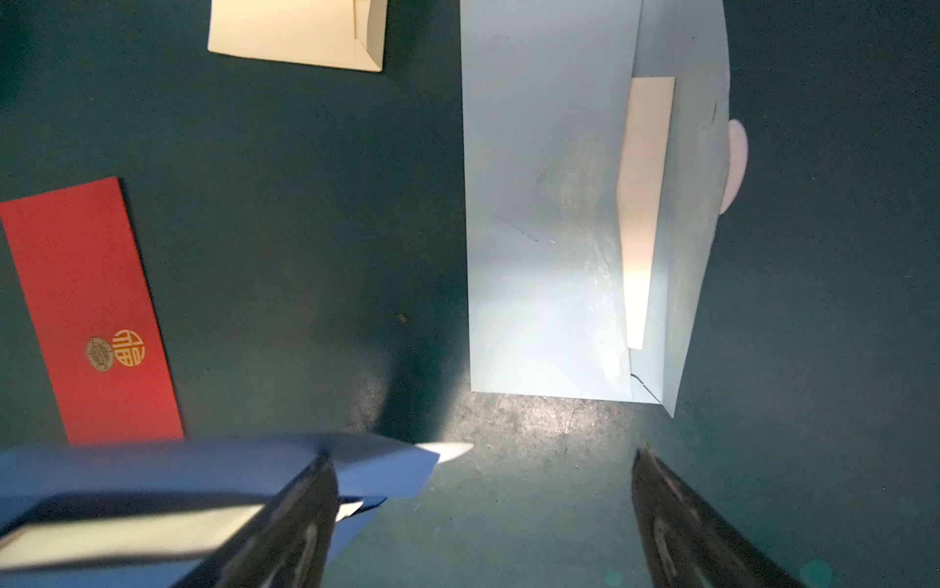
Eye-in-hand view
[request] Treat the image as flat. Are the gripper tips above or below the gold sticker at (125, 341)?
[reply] Below.
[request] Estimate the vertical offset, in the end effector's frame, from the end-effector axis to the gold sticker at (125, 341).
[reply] Down 2 in.
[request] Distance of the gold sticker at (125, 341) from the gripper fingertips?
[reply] 12 in.
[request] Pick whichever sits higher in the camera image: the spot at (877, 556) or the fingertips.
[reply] The fingertips.
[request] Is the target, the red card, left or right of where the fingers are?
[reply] Left.
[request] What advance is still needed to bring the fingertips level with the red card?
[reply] 6 in.
